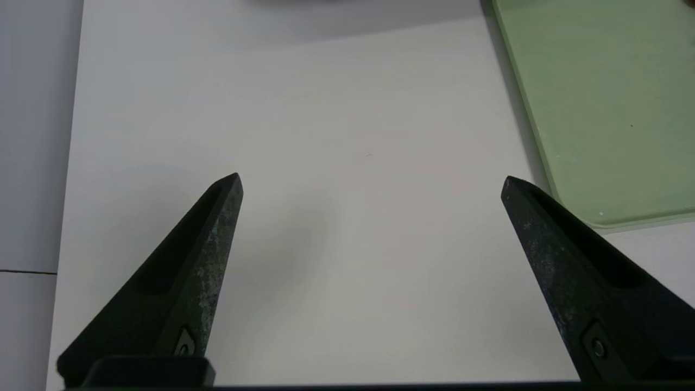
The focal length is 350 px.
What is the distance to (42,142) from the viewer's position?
325mm

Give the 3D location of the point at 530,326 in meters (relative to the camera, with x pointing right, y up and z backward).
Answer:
(0.140, -0.098, -0.263)

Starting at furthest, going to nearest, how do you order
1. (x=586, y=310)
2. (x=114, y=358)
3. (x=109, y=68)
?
1. (x=109, y=68)
2. (x=586, y=310)
3. (x=114, y=358)

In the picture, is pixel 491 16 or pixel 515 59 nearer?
pixel 515 59

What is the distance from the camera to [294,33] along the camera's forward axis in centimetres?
35.4

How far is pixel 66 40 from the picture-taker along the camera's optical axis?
36.5 centimetres

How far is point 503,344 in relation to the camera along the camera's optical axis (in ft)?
0.86

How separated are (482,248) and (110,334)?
0.27 meters

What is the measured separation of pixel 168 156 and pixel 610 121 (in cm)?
39.8

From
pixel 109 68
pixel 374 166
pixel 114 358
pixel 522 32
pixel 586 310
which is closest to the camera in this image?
pixel 114 358

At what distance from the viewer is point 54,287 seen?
0.30 meters

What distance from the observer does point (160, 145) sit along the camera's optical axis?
32.8 centimetres

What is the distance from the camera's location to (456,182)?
29.9cm

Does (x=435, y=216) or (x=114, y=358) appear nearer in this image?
(x=114, y=358)

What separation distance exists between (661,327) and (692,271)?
0.29m

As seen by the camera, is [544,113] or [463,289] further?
[544,113]

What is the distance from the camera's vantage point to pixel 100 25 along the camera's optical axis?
37.4cm

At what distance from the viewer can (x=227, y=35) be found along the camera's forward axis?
0.36 m

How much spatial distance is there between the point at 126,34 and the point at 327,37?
8.49 inches

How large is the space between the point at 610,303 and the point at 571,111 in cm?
29.5

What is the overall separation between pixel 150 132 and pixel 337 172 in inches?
7.31

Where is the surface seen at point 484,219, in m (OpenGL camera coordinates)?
(0.114, -0.018, -0.288)

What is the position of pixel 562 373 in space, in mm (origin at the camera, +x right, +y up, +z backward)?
(158, -129, -253)
